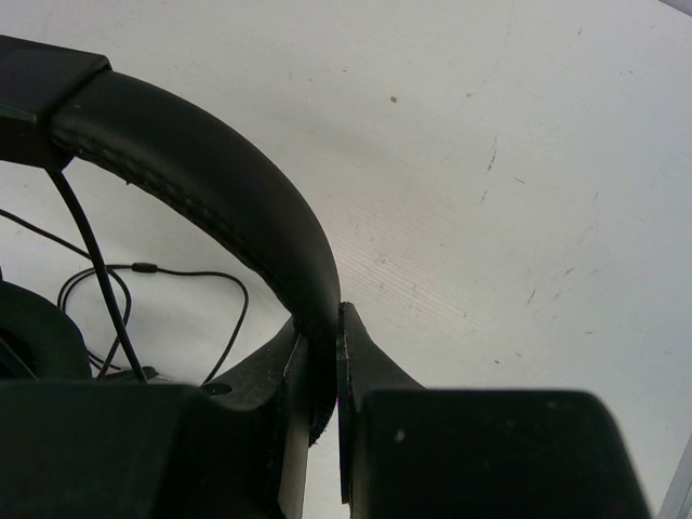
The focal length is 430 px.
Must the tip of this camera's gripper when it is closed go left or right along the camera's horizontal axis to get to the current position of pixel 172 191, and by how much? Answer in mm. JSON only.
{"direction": "left", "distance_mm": 29}

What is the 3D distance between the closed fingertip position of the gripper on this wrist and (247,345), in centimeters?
26.1

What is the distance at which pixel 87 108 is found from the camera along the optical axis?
8.3 centimetres

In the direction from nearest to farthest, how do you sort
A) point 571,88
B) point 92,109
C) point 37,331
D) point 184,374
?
point 92,109, point 37,331, point 184,374, point 571,88

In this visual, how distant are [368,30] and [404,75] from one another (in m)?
0.058

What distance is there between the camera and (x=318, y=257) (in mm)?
111

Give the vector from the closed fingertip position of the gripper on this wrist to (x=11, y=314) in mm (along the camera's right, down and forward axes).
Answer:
(-125, 2, 15)

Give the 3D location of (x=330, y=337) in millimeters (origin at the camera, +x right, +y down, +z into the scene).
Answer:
(-4, 19, 115)

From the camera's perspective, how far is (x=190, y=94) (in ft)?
1.337

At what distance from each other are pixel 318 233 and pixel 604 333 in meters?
0.381

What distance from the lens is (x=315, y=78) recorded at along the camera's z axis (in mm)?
410

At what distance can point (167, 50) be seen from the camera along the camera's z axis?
0.411 meters

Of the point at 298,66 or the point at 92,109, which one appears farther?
the point at 298,66

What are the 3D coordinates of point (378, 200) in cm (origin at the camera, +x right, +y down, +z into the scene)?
(3.1, -6.2, 40.2)

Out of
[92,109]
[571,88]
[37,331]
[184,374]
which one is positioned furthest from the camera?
[571,88]

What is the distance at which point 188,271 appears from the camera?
15.53 inches

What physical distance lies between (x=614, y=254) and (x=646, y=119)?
13.9 centimetres

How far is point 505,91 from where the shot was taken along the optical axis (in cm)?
41.1

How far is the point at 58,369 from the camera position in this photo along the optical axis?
16.8cm

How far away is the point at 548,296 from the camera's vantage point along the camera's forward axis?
0.397 m

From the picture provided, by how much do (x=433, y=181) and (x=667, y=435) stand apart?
0.320m

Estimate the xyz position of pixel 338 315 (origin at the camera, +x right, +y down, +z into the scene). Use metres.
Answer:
(-0.002, 0.015, 0.127)

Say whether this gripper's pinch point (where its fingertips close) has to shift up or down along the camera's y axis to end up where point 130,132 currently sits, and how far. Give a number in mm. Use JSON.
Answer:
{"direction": "up", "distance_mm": 43}

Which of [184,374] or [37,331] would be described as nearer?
[37,331]

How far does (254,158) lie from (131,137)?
0.028m

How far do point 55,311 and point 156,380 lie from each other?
230 millimetres
